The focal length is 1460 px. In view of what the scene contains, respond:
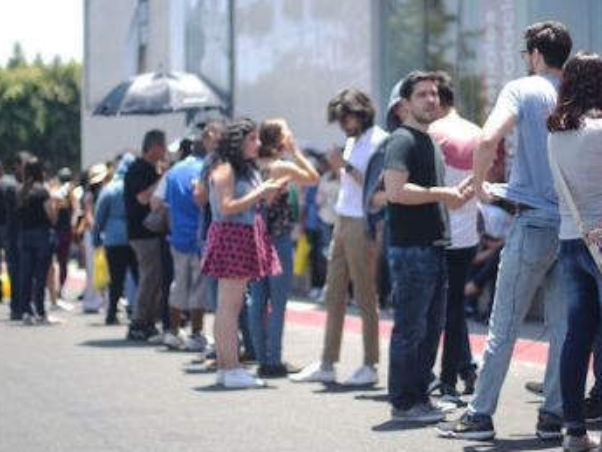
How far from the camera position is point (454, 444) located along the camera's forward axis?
24.7ft

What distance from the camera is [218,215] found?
1042 cm

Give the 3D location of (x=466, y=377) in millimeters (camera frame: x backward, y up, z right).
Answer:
(-9441, -981, 1070)

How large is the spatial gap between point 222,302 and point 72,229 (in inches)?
417

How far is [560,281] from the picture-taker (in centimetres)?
753

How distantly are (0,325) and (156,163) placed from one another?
349cm

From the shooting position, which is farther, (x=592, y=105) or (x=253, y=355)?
(x=253, y=355)

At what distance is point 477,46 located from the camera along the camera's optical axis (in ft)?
63.3

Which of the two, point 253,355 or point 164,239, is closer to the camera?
point 253,355

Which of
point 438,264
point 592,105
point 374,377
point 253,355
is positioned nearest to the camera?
point 592,105

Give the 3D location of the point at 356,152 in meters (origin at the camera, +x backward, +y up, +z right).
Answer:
(-10.25, 0.51, 0.39)

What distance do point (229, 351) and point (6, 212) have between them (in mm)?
9174

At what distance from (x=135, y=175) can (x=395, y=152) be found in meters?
6.33

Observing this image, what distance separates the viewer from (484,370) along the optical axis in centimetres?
747

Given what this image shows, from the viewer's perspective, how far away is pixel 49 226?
1728 centimetres

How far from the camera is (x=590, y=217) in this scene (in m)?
6.87

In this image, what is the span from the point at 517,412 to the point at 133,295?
8.26 m

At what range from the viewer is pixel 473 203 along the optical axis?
30.0 feet

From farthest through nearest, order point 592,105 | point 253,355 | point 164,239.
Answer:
point 164,239 > point 253,355 > point 592,105

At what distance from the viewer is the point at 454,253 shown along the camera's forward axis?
30.2 feet

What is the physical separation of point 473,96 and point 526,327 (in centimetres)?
527

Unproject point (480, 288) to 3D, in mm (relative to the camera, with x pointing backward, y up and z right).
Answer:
(-15405, -664, 1897)

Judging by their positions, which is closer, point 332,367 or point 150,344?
point 332,367
